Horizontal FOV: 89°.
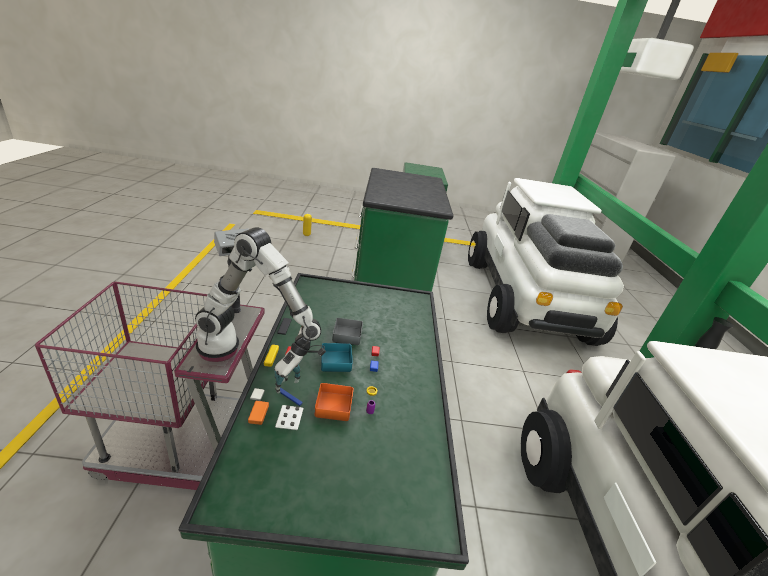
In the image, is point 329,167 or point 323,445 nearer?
point 323,445

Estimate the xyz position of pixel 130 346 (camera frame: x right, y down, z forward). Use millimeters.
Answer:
(-1383, 319, 2148)

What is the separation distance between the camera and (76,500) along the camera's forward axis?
75.97 inches

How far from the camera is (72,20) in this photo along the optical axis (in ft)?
18.159

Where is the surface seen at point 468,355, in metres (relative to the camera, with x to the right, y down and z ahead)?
(0.712, 0.569, 3.320)

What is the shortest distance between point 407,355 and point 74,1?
708.0cm

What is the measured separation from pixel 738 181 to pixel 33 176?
854.9 cm

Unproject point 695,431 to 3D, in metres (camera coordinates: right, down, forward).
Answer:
(1.195, 0.551, 1.511)

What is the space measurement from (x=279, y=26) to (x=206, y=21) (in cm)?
101.9

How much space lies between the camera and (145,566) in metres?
1.741

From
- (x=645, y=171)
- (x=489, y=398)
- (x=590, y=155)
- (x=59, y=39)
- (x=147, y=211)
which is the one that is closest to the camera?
(x=489, y=398)

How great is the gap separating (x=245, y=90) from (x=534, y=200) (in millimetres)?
4684

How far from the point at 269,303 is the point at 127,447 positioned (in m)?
1.684

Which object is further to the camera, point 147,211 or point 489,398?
point 147,211

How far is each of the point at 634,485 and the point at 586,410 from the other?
44.0 cm

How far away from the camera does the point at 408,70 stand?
18.692 ft

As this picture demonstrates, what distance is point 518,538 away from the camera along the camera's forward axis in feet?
6.814

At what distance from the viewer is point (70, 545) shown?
5.799 feet

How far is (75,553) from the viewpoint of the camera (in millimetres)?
1745

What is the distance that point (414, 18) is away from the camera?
537.6cm

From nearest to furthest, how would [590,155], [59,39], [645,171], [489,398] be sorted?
[489,398], [645,171], [590,155], [59,39]

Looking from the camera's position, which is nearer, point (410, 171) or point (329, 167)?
point (410, 171)

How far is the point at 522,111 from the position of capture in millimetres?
5918
